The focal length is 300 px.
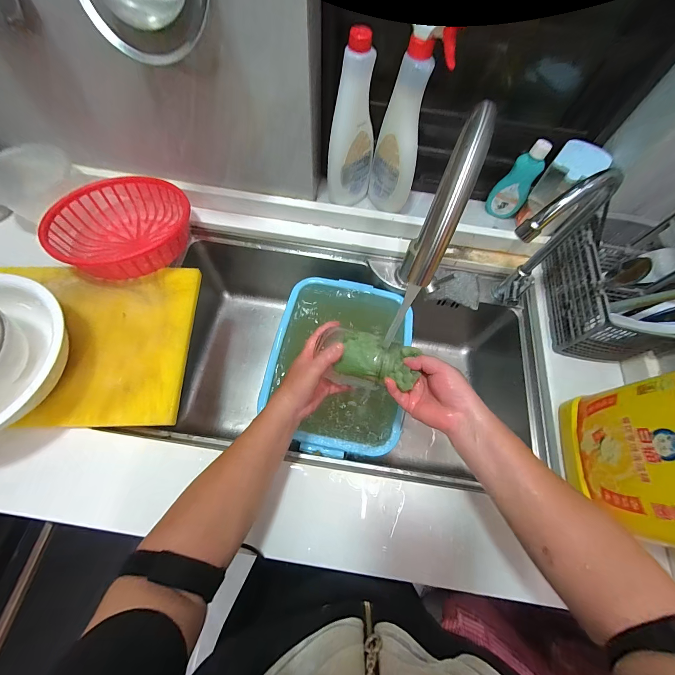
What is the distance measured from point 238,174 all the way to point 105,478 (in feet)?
1.844

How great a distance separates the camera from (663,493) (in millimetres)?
322

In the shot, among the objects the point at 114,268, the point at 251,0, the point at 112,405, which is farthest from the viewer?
the point at 114,268

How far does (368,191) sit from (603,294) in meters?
0.443

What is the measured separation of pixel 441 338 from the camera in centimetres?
79.3

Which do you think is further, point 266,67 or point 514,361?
point 514,361

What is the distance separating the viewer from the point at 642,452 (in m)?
0.346

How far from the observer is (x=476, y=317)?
74.5cm

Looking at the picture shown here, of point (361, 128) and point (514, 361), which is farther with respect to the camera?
point (514, 361)

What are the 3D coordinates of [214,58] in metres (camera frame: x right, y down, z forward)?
(-0.170, -0.385, 0.413)

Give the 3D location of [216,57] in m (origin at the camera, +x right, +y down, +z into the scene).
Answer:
(-0.165, -0.385, 0.411)

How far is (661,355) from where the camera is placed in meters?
0.484

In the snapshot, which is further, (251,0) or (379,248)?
(379,248)

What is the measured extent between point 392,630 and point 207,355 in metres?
0.654

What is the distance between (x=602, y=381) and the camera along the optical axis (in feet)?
1.629

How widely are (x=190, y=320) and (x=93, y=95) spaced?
0.382 m

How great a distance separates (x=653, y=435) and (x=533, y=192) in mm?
430

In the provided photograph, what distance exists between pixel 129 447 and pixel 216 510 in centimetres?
25.3

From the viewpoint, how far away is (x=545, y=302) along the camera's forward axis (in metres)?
0.582

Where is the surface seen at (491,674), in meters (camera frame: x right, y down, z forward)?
(0.086, 0.188, 0.167)

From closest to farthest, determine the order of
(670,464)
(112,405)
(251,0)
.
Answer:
(670,464) → (251,0) → (112,405)

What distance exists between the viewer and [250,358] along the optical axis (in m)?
0.758

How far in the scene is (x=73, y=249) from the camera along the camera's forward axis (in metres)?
0.560
